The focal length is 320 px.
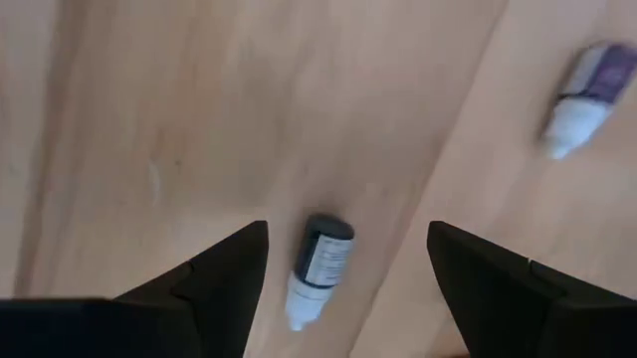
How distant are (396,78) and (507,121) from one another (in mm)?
61

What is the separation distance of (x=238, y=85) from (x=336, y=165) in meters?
0.047

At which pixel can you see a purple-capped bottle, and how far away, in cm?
(579, 99), 13.3 cm

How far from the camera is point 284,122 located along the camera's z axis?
0.117 metres

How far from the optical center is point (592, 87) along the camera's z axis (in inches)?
5.11

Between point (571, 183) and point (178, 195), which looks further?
point (571, 183)

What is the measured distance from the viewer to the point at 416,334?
0.578 feet

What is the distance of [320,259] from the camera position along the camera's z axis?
0.122 m

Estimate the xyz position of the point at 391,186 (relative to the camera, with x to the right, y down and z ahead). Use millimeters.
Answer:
(30, 2, 139)

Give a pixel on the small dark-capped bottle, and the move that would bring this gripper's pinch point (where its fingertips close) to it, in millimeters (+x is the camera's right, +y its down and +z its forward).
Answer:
(320, 268), offset (-10, 15, 14)

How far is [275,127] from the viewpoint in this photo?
0.116 meters

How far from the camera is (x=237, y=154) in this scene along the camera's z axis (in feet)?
0.378

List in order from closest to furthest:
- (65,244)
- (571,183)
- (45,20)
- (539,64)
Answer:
(45,20)
(65,244)
(539,64)
(571,183)

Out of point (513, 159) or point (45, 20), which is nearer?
point (45, 20)

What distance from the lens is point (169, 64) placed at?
0.100 metres

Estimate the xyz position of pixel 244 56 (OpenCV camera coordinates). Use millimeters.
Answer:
(-25, -41, 106)

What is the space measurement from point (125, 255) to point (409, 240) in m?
0.118

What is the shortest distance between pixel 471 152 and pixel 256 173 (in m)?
0.096

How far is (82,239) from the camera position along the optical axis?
0.359 feet
